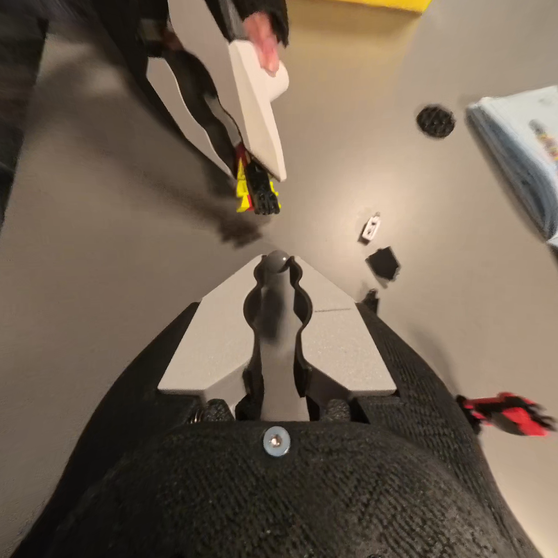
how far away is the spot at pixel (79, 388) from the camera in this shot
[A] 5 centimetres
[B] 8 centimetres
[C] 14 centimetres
C
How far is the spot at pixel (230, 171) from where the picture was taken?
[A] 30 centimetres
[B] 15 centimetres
B
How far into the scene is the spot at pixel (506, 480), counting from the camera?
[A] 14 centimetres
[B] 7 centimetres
A
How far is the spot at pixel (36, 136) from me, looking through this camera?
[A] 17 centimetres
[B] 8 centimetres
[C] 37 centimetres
A
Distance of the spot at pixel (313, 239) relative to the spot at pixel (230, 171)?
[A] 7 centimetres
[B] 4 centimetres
A
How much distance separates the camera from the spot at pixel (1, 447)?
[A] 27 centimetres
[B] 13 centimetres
B
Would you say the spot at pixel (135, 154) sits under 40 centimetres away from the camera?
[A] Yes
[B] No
A
